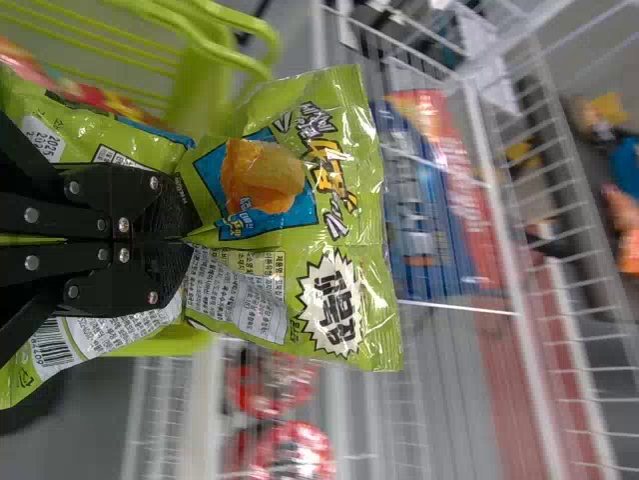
Which is nearer in depth, the point at (158,226) or the point at (602,77)? Answer in a sentence.
Answer:
Comparing how far the point at (158,226) and the point at (602,77) are from the camera, the nearer is the point at (158,226).
how far away is the point at (474,103) from the point at (247,26)
Report lengths in metres. Round it. Answer in a sentence.
Answer:
The estimated distance from the point at (474,103) to the point at (247,26) is 0.37 m.
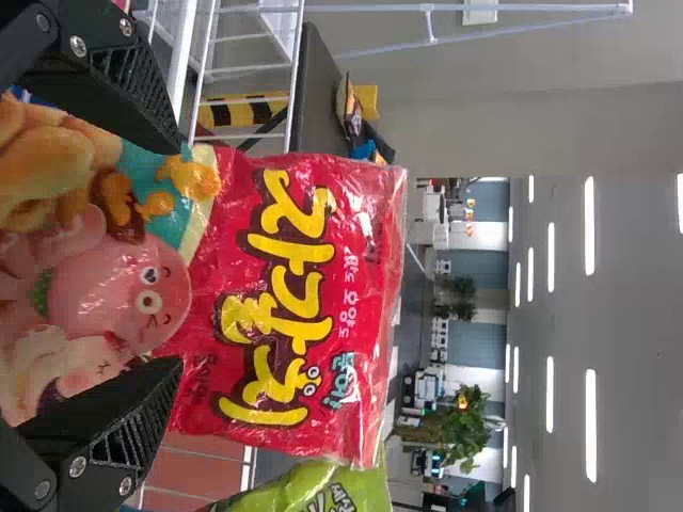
Which is nearer in depth, the point at (658,62) or the point at (125,234)? Answer in a sentence.
Answer:
Comparing how far the point at (658,62) and the point at (125,234) are from the camera, the nearer is the point at (125,234).
how far away is the point at (280,408) from the point at (104,353)
Report lengths in metres. Round it. Answer in a sentence.
Answer:
The estimated distance from the point at (280,408) to the point at (104,353) is 0.08 m.
